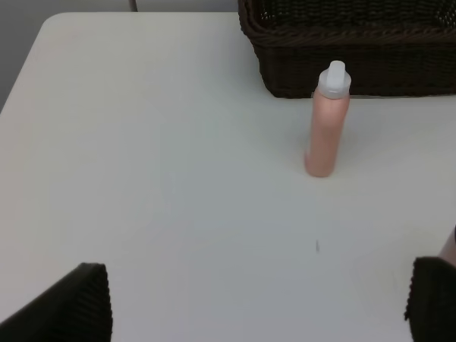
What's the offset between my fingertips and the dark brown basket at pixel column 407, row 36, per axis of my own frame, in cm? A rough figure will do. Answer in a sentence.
Go 16 cm to the right, 1 cm up and 36 cm forward.
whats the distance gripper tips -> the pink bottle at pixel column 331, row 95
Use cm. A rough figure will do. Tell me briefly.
My estimate: 29 cm.
